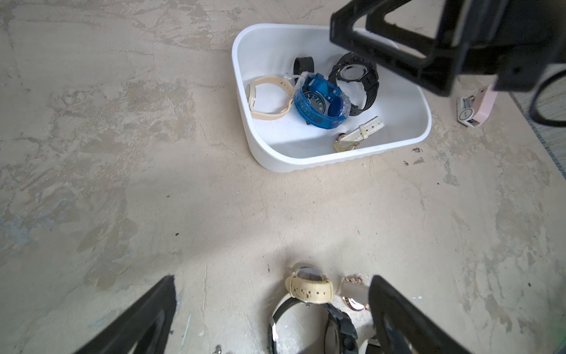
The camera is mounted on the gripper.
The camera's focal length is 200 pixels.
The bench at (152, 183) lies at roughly 0.209 m from the camera.
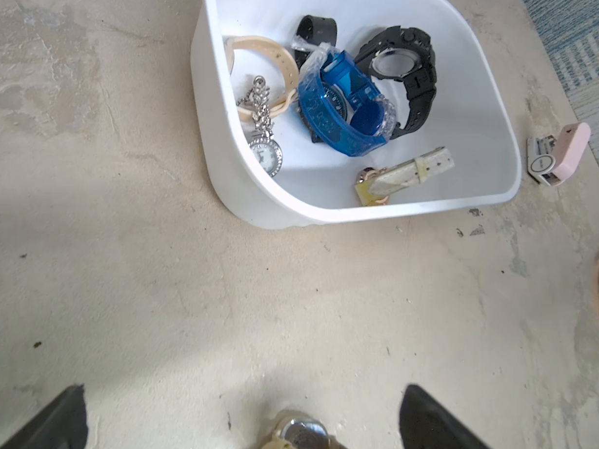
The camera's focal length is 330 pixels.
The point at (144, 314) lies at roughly 0.159 m from the camera.
